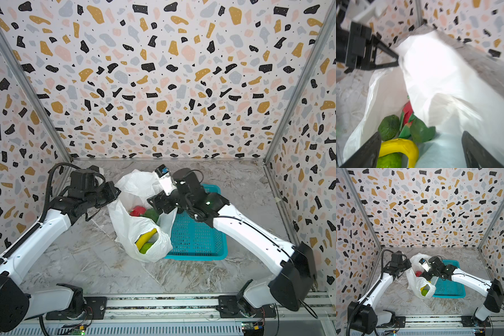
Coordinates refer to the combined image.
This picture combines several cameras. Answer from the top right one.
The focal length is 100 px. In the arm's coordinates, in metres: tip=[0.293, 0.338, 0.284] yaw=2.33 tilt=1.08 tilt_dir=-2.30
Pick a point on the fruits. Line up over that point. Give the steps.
Fruits: at (402, 146)
Where the gripper would land: (430, 145)
Offset right in the image ≈ -0.073 m
Offset up in the image ≈ 0.000 m
Image right, in the arm's axes = (cos(yaw), sin(yaw)) = (cos(2.33), sin(2.33)) = (-0.688, 0.725)
Image up, in the arm's axes = (-sin(yaw), cos(yaw)) = (-0.725, -0.688)
Move = offset right * image right + offset up * image up = -0.073 * (-0.688, 0.725) + 0.000 * (-0.725, -0.688) = (0.050, -0.053) m
New position = tip + move = (0.293, 0.338) + (0.050, -0.053) = (0.343, 0.285) m
Length of the move = sqrt(0.050^2 + (-0.053)^2) = 0.073 m
Lined up before the move (within 0.02 m)? 0.073 >= 0.02, so no
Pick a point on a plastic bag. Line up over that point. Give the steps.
Plastic bag: at (435, 68)
Where the gripper would land: (430, 145)
Offset right in the image ≈ 0.021 m
Offset up in the image ≈ 0.093 m
Image right, in the arm's axes = (cos(yaw), sin(yaw)) = (cos(2.33), sin(2.33)) = (-0.688, 0.725)
Image up, in the arm's axes = (-sin(yaw), cos(yaw)) = (-0.725, -0.688)
Move = offset right * image right + offset up * image up = 0.021 * (-0.688, 0.725) + 0.093 * (-0.725, -0.688) = (-0.082, -0.049) m
New position = tip + move = (0.293, 0.338) + (-0.082, -0.049) = (0.211, 0.289) m
Length of the move = sqrt((-0.082)^2 + (-0.049)^2) = 0.096 m
Lined up before the move (within 0.02 m)? 0.096 >= 0.02, so no
